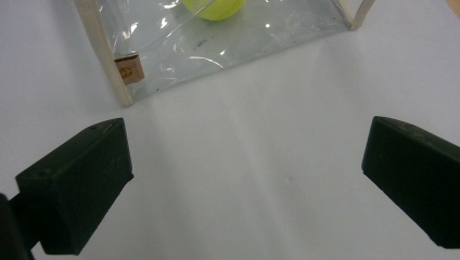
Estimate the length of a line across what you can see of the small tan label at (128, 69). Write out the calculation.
Physical size ~ 1.6 cm
Opposite edges: (120, 72), (142, 66)
Size in the image = sqrt((142 - 120)**2 + (72 - 66)**2) = 23 px
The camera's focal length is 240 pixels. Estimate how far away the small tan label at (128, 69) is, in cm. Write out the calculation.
Depth = focal length * physical size / size in the image = 240 * 1.6 / 23 = 16.7 cm
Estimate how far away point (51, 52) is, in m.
0.23
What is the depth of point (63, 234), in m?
0.06
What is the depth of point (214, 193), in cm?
20.3
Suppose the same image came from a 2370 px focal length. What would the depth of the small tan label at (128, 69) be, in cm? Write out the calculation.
Depth = focal length * physical size / size in the image = 2370 * 1.6 / 23 = 164.9 cm
